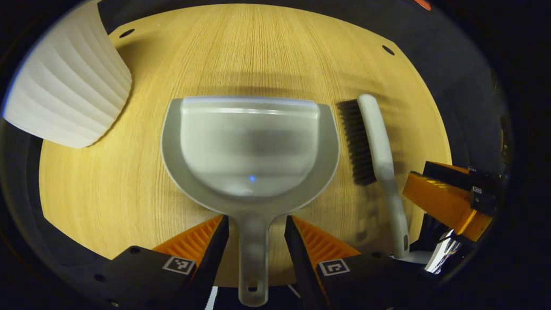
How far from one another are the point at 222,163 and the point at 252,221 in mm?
69

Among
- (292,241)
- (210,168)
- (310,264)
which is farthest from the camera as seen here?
(210,168)

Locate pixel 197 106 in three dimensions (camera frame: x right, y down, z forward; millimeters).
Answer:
(-79, -57, 154)

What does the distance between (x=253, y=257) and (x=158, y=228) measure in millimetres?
111

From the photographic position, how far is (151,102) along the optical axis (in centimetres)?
16.2

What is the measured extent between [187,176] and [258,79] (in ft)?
0.505

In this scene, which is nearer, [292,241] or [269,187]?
[292,241]

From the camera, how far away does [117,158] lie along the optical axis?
5.58 inches

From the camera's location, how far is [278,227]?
16.0cm

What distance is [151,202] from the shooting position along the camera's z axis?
0.143 meters

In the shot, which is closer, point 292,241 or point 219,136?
point 292,241

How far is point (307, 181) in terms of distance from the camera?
0.164 meters

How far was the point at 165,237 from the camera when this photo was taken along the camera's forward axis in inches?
5.39

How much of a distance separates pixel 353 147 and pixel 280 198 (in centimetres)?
11.4

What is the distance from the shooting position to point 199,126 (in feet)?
0.515

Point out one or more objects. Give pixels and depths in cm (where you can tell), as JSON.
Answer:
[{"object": "dustpan", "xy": [249, 143], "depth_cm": 16.6}, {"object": "ribbed white garbage bin", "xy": [68, 95]}]

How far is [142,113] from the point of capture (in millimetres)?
157

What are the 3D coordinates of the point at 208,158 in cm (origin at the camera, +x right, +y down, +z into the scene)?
(-6.4, 0.4, 15.6)
